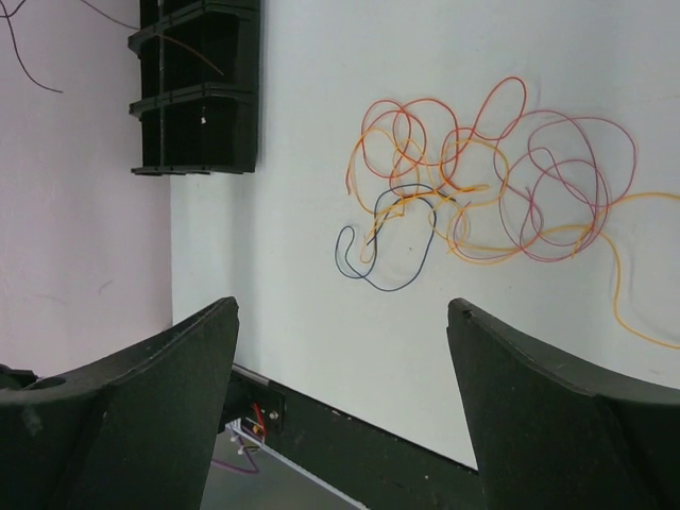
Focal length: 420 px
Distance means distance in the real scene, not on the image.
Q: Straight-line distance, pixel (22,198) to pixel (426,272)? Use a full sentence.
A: A string stretched from pixel (22,198) to pixel (426,272) would measure 69.3 centimetres.
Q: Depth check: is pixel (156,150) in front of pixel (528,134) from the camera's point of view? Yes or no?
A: No
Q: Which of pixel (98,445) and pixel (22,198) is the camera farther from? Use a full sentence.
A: For pixel (98,445) versus pixel (22,198), the deeper object is pixel (22,198).
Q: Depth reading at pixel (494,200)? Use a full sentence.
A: From the viewpoint of this photo, pixel (494,200) is 43.9 centimetres away.
